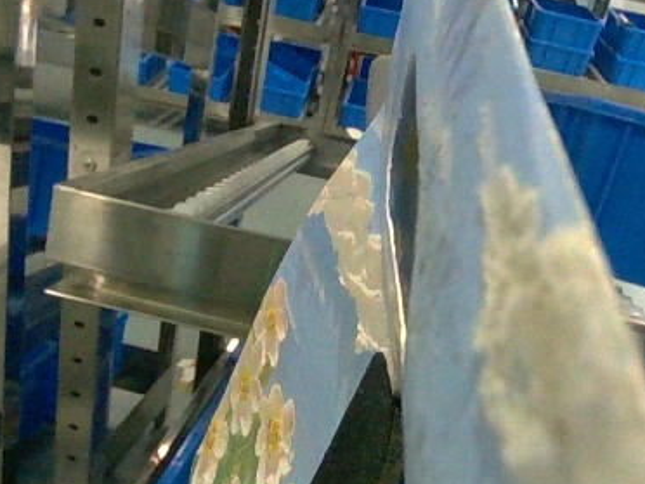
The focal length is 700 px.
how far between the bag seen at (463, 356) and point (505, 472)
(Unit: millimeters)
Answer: 12
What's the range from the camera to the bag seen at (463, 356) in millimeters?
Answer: 70
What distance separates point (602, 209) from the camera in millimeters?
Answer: 699
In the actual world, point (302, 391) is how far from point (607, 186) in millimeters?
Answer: 630
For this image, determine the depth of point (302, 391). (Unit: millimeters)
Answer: 141
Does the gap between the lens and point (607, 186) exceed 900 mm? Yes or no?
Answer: No
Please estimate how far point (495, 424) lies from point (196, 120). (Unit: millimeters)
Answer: 1226
